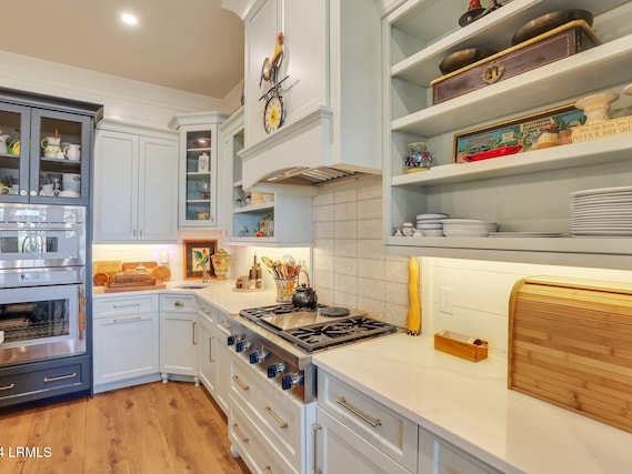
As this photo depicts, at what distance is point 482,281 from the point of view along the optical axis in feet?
4.53

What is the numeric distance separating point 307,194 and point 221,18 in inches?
55.5

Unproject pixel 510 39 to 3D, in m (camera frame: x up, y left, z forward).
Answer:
(0.70, -0.69, 1.20)

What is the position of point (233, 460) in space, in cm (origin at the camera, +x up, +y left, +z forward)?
(-135, 50, 205)

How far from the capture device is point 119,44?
270cm

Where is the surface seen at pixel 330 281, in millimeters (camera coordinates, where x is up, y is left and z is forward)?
(-289, -95, 2200)

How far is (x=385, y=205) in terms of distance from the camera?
1.46 metres

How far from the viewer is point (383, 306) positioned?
1807 mm

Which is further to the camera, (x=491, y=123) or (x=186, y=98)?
(x=186, y=98)

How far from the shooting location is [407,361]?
1.28 m

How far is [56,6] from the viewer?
2269mm

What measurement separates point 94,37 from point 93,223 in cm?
147

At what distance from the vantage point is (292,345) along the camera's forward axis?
4.79 ft

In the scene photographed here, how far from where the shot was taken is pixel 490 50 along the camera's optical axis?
4.11ft

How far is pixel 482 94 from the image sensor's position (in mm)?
1116

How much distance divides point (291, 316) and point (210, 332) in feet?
3.22

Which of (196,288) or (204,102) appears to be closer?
(196,288)

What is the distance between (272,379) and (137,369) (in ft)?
6.49

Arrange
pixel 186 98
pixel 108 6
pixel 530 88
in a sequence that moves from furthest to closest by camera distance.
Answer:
pixel 186 98
pixel 108 6
pixel 530 88

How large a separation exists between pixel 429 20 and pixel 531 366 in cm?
137

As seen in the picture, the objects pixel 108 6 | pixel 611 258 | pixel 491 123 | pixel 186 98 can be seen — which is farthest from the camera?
pixel 186 98

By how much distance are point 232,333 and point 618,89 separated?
2020 mm

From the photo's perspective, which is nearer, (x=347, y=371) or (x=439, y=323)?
(x=347, y=371)
